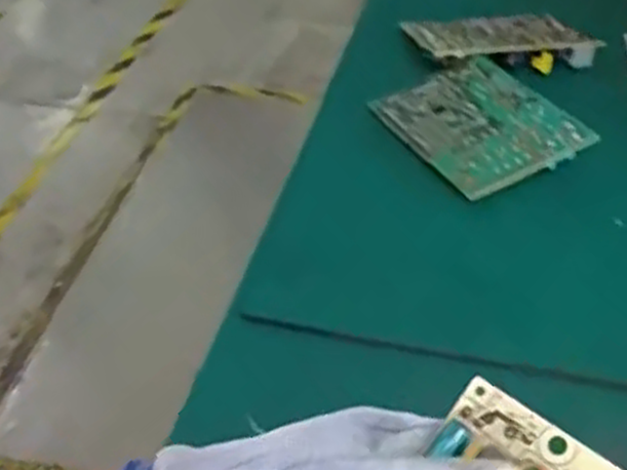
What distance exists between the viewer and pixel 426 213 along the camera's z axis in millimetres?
553

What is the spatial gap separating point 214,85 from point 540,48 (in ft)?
4.978

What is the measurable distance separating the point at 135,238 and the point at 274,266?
1.299m

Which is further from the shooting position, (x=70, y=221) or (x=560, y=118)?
(x=70, y=221)

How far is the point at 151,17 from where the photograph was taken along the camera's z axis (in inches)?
96.81

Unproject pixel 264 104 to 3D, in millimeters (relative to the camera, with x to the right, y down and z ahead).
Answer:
(-126, -331, 2095)

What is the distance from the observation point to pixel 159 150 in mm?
1942

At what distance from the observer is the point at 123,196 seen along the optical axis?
5.996 feet

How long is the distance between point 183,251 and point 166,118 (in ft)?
1.441

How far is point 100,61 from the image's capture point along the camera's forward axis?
2388mm

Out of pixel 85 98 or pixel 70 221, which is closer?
pixel 70 221

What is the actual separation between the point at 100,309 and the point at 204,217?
0.350m

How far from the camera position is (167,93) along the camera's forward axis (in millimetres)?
2086

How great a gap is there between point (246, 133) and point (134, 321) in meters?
0.599

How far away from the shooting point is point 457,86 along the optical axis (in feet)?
2.073

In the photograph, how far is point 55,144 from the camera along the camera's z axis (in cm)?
208.8

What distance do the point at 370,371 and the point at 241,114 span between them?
5.357ft

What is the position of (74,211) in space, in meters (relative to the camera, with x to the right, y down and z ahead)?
(-0.520, -0.051, 1.764)

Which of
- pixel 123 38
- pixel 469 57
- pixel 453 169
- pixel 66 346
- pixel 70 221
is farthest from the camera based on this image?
pixel 123 38

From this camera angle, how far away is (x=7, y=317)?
1.469 metres

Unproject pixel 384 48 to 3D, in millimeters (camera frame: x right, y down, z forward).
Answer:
(59, -157, 703)

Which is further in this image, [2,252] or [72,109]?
[72,109]

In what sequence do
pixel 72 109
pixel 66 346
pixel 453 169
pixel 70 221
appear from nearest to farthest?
1. pixel 453 169
2. pixel 66 346
3. pixel 70 221
4. pixel 72 109
